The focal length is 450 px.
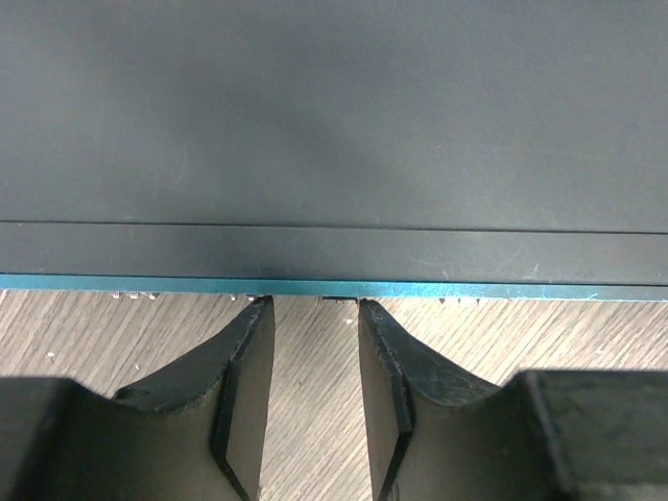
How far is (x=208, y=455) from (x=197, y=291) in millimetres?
76

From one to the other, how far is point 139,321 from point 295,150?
101mm

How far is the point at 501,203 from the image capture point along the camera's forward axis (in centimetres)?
12.8

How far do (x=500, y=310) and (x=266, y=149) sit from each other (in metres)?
0.11

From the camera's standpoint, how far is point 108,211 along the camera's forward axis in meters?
0.13

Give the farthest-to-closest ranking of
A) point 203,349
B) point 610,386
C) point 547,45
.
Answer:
1. point 547,45
2. point 203,349
3. point 610,386

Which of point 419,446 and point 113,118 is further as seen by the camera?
point 113,118

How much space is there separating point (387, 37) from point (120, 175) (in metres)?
0.08

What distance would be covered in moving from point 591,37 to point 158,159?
122mm

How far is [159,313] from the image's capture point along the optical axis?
176mm

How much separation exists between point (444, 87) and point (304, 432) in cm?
14.2

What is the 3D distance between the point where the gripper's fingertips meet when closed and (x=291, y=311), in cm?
3.0

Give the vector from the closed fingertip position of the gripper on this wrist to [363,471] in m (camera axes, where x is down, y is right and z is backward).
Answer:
(0.074, 0.019, -0.040)

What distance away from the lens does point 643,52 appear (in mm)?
122

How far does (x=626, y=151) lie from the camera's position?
126 mm

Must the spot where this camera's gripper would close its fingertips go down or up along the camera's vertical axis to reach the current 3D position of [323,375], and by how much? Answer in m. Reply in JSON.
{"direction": "down", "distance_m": 0.032}

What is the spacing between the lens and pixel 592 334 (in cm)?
18.1

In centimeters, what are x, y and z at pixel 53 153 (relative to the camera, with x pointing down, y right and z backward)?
(-2.7, -7.9, -12.4)

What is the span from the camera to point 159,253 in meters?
0.13

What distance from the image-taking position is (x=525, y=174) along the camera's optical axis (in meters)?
0.13

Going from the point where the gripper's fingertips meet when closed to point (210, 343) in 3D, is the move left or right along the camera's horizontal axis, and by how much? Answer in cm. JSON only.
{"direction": "left", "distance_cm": 2.1}

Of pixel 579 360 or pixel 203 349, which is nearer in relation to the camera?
pixel 203 349

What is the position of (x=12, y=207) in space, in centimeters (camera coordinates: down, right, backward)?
(-1.3, -9.3, -12.7)

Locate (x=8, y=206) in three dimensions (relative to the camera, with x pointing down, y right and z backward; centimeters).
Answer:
(-1.3, -9.4, -12.7)

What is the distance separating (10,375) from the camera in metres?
0.18

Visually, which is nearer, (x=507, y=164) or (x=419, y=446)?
(x=419, y=446)

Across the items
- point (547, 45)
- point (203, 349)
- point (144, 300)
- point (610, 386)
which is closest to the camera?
point (610, 386)
